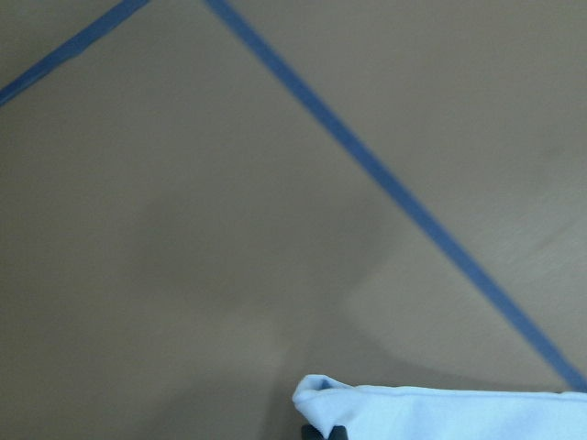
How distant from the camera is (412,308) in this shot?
222 mm

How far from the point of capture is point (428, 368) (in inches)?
8.59

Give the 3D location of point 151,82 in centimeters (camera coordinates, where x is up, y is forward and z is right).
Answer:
(7.5, 22.8, -7.6)

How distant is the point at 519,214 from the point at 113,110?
0.748 ft

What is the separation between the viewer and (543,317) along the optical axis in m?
0.23

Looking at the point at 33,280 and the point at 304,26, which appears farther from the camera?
the point at 304,26

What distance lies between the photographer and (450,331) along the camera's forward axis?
22.2 cm

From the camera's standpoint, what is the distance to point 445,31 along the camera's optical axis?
0.25 m

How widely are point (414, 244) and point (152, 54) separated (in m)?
0.17

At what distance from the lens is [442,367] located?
21.9 centimetres

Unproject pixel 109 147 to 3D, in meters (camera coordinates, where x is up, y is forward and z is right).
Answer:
(0.039, 0.223, -0.096)

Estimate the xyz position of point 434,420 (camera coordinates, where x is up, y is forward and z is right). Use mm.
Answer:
(-99, 214, 70)

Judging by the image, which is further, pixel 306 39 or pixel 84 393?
pixel 306 39

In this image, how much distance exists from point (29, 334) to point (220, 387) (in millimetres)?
97

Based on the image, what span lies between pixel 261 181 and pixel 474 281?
12.5 centimetres

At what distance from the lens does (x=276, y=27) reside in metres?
0.24

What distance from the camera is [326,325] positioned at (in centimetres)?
21.6

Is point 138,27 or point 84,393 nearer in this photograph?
point 84,393

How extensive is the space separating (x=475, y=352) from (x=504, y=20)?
0.20 meters

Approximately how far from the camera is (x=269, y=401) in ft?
0.69

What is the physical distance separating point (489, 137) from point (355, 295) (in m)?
0.12
